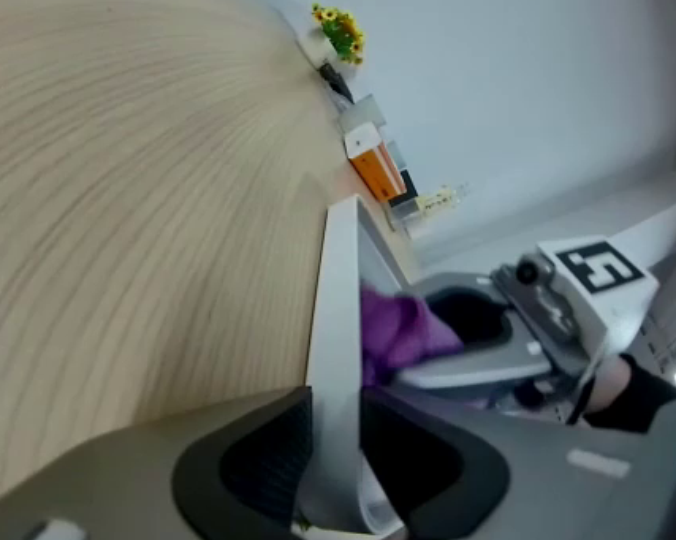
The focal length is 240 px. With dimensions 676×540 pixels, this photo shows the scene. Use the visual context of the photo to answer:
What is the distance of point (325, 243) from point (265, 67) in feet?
0.79

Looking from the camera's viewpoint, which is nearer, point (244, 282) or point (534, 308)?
point (244, 282)

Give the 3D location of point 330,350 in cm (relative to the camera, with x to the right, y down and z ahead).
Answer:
(-0.4, 4.2, 12.0)

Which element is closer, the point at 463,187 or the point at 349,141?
the point at 349,141

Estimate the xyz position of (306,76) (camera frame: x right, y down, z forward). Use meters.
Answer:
(-0.064, -0.397, 0.413)

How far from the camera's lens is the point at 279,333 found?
0.12m

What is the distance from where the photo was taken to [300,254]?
0.16 meters

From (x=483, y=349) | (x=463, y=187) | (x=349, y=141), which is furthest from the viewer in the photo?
(x=463, y=187)

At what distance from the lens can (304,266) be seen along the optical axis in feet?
0.53

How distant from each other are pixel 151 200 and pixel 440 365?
0.15 metres

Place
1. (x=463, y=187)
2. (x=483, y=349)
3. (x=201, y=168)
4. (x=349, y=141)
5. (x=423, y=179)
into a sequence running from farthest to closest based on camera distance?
(x=423, y=179), (x=463, y=187), (x=349, y=141), (x=483, y=349), (x=201, y=168)

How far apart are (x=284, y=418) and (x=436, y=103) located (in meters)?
1.00

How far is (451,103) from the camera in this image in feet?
2.40

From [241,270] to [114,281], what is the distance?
0.06 m

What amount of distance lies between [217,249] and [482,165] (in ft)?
3.71

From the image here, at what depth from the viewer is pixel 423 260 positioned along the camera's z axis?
1.32 meters

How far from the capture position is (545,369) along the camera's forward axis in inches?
4.35

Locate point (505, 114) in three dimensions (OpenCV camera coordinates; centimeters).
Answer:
(65.2, -61.0, 72.8)

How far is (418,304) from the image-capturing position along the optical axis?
11.6 cm

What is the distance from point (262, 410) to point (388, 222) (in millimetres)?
567

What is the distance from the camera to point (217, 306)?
89 millimetres

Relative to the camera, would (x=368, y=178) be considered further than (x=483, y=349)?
Yes

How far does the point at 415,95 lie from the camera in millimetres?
724
